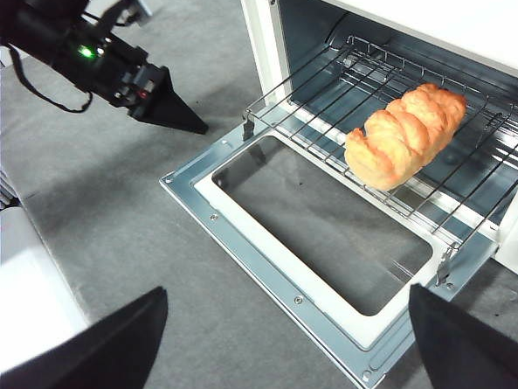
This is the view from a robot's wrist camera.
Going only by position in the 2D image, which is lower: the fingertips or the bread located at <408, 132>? The fingertips.
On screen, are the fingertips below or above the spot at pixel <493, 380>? Above.
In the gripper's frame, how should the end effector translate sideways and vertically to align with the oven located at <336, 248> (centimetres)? 5.0 centimetres to the right and 11.1 centimetres down.
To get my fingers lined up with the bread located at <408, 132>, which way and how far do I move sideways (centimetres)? 9.4 centimetres to the right.
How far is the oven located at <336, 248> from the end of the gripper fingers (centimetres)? ~27.3 centimetres.
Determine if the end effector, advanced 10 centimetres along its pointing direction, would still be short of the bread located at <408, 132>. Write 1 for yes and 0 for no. 1
